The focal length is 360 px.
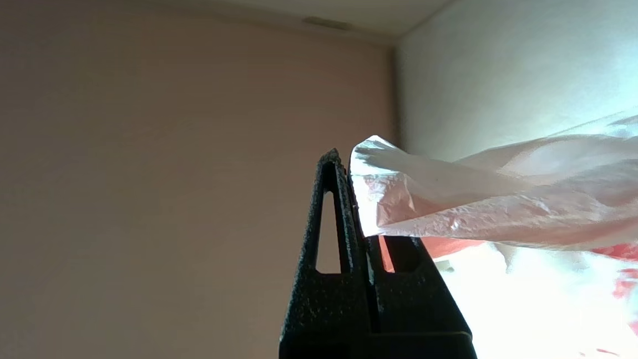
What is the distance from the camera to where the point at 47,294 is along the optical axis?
0.77 meters

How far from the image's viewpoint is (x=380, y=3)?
3.285ft

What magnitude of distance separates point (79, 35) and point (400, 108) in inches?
37.35

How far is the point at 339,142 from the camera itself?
109.0cm

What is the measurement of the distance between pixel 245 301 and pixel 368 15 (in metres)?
0.89

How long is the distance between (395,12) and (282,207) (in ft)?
2.16

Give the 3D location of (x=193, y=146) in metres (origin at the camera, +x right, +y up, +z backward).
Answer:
(-0.333, 0.087, -0.948)

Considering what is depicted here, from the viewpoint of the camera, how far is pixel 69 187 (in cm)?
82.4

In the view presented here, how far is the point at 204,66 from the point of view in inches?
39.81

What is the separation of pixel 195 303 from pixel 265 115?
541mm

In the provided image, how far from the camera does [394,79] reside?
124.4cm

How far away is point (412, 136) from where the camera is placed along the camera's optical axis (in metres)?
1.14

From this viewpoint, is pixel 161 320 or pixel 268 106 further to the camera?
pixel 268 106

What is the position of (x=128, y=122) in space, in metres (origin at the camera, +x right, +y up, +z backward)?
(-0.485, 0.144, -0.903)

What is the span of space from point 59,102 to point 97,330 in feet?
1.78

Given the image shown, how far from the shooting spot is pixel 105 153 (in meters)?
0.87

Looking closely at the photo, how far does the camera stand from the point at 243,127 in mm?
1013

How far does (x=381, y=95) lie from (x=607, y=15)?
0.67m

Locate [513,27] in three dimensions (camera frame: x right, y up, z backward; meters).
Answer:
(0.438, 0.343, -0.795)

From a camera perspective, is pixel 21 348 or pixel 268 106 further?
pixel 268 106
